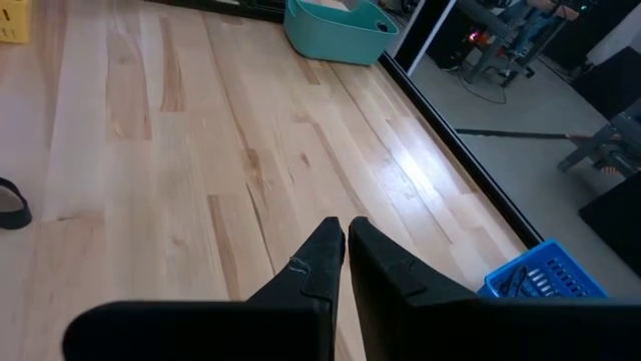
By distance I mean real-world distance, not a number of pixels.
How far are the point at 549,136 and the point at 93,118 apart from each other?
3556mm

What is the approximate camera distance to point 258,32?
0.596m

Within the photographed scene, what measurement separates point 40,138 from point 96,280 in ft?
0.530

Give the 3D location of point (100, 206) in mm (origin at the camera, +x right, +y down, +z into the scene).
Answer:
(-191, 25, 284)

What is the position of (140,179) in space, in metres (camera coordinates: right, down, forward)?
(-0.172, 0.002, 0.315)

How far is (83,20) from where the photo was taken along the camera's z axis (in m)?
0.446

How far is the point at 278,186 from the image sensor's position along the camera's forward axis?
0.369m

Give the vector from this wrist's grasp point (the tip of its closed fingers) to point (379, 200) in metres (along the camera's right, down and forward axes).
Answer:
(0.065, 0.009, 0.301)

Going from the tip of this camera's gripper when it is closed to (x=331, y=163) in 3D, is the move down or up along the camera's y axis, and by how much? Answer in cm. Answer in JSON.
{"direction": "up", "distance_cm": 3.6}

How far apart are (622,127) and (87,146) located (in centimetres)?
306.8

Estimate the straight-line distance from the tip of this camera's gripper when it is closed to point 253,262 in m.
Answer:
0.210

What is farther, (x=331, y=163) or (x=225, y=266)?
(x=331, y=163)

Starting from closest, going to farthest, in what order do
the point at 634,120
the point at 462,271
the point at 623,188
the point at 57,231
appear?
the point at 57,231 < the point at 462,271 < the point at 623,188 < the point at 634,120

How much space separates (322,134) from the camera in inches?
18.05

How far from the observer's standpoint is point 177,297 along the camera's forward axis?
257 millimetres

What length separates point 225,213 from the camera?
32.3 centimetres

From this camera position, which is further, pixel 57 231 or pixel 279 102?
pixel 279 102

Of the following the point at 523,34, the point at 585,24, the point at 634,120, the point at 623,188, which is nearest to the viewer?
the point at 623,188

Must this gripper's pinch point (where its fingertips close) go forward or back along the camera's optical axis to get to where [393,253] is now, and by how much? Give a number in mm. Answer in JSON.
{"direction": "back", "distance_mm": 30}

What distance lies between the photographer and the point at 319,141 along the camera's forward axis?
446 millimetres

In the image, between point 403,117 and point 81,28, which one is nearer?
point 81,28

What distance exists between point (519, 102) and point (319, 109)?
3497 mm

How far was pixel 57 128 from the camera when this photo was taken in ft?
1.051

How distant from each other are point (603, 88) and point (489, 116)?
6.120ft

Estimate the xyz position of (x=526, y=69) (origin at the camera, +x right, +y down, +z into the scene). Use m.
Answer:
(2.387, -1.239, 3.713)

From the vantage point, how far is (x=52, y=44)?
395mm

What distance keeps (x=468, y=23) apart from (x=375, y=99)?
9.727ft
